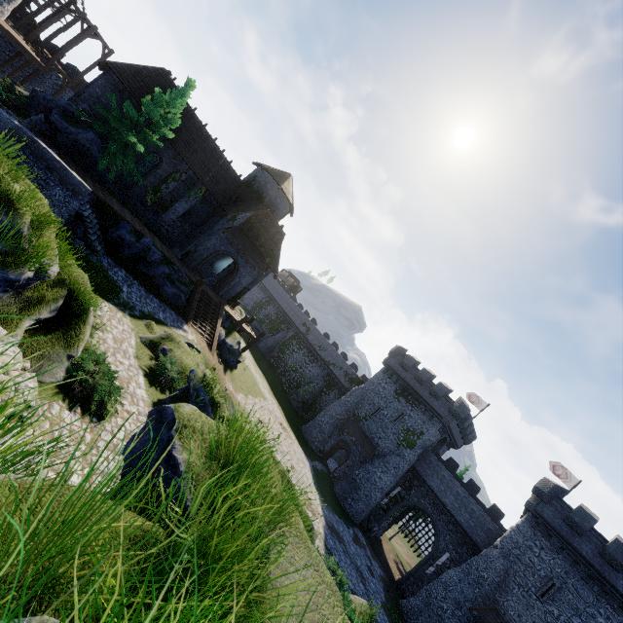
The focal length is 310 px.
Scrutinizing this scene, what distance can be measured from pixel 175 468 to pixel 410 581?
3853 centimetres

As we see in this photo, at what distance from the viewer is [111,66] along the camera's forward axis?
68.5 ft

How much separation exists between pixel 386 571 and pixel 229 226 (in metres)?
37.2

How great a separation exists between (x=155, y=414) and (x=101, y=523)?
2.02 metres

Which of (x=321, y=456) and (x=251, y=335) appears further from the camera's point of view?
(x=321, y=456)

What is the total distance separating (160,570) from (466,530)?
37.9 metres

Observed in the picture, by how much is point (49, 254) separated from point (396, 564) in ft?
148

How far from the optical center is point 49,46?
37.0m

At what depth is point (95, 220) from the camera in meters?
19.2

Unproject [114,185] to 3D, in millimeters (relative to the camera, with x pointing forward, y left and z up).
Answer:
(24625, 15583, 9965)

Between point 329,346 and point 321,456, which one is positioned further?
point 329,346

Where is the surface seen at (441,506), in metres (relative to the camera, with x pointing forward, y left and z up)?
(32.34, -13.49, -20.27)

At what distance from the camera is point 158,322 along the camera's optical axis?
19.2 m

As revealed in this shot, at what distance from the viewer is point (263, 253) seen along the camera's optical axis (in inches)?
1210

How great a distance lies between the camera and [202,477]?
121 inches

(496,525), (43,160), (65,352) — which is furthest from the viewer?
(496,525)

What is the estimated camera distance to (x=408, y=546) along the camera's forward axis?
58344 mm

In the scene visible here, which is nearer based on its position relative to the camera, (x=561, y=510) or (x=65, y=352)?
(x=65, y=352)

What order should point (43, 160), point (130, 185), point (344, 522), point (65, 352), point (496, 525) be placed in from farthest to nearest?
point (496, 525)
point (344, 522)
point (130, 185)
point (43, 160)
point (65, 352)

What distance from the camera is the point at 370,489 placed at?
109 ft

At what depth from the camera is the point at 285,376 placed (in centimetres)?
5166

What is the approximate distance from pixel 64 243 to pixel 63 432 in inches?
196

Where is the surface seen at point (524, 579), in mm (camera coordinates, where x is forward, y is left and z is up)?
(24984, -17060, -21510)
